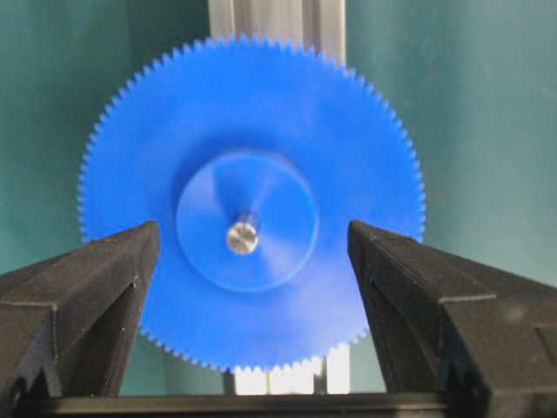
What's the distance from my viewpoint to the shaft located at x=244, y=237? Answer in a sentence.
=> The z-distance from the camera to the shaft located at x=244, y=237 is 21.6 centimetres.
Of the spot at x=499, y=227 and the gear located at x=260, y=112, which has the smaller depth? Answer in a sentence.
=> Comparing the spot at x=499, y=227 and the gear located at x=260, y=112, the smaller distance from the camera belongs to the gear located at x=260, y=112.
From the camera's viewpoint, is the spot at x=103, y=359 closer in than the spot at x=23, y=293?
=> No
